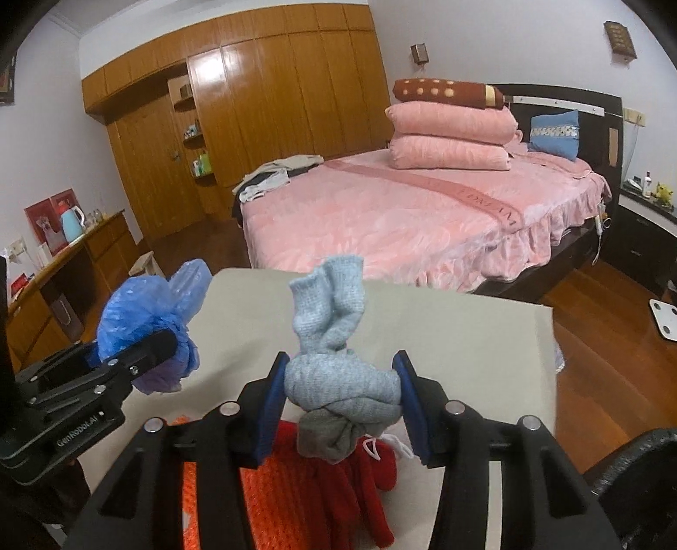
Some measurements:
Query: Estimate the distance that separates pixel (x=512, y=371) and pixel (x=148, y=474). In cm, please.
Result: around 28.3 centimeters
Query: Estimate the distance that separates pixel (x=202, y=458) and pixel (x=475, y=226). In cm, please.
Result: around 72.0 centimeters
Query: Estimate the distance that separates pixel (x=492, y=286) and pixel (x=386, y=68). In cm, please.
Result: around 337.6 centimeters
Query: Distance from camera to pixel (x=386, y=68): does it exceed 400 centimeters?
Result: no
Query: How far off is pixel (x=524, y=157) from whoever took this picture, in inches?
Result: around 49.1 inches
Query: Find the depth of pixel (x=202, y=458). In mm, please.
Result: around 50 millimeters
